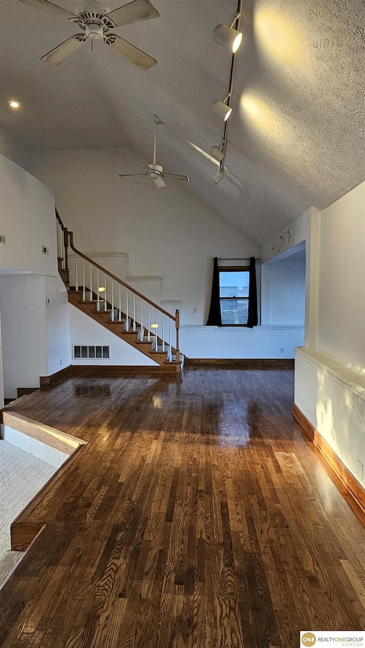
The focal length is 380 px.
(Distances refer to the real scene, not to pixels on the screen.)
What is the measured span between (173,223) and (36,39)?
444cm

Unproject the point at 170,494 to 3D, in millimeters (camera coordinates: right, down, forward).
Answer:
(-93, 1300, 2908)

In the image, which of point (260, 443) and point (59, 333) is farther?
point (59, 333)

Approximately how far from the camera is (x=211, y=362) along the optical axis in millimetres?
8648

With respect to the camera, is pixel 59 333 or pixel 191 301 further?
pixel 191 301

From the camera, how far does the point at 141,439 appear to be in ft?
13.3

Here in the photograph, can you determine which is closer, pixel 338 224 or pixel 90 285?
pixel 338 224

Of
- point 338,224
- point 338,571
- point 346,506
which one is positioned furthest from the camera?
point 338,224

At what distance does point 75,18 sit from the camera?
8.57ft

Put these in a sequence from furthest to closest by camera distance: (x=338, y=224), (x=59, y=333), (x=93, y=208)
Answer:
(x=93, y=208), (x=59, y=333), (x=338, y=224)

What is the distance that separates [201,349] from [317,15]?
7.12 meters

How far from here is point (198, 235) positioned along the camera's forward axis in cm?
886

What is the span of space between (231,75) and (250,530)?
3224mm

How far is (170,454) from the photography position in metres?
3.66

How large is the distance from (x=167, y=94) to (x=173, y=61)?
2.72 feet

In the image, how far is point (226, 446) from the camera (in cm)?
386

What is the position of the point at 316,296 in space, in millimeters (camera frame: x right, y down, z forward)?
(1593, -333, 4543)

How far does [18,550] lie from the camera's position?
265 centimetres

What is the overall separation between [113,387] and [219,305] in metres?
3.40

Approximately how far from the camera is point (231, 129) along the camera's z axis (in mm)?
4016

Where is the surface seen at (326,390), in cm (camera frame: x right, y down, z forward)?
(137, 63, 363)

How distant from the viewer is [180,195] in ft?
28.8

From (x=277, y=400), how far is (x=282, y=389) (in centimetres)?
76
